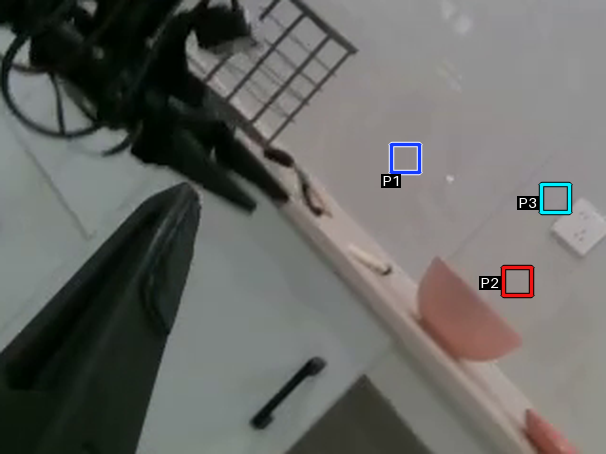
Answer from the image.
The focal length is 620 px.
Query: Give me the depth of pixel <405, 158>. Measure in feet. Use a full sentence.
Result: From the lens, pixel <405, 158> is about 4.5 ft away.
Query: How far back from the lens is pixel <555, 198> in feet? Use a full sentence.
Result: Along the camera's viewing axis, pixel <555, 198> is 3.9 ft out.
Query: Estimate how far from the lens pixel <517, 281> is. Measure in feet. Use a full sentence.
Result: Measured from the camera, pixel <517, 281> is 3.9 ft away.
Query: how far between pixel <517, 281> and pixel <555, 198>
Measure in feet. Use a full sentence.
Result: The estimated distance from pixel <555, 198> to pixel <517, 281> is 0.6 ft.
